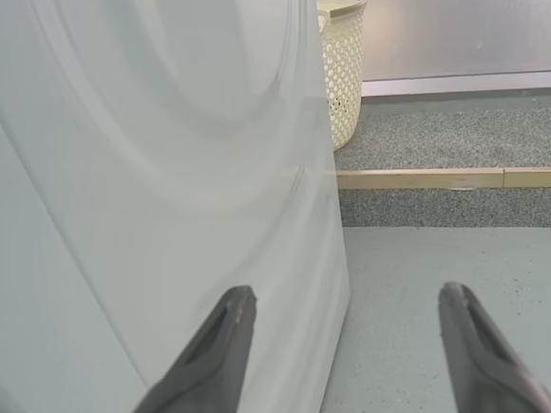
(1) Report the depth value at point <517, 331>. [cm] Answer in JSON.
Solution: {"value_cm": 63.8}
(2) i need the depth for point <290, 128>
[cm] Answer in JSON.
Solution: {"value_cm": 44.9}
(3) what is distance of point <26, 108> to the camera
[cm] Answer in JSON.
Solution: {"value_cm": 18.8}
(4) What depth does the camera see point <351, 137> at, in cm? Answer in JSON.
Solution: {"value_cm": 102.2}
(5) Say the depth of point <498, 16>. [cm] Answer in JSON.
Solution: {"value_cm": 95.5}
(6) In three-dimensional space, how far apart are point <517, 331> and point <351, 137>, in cm? Answer in JSON.
Solution: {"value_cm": 54.5}
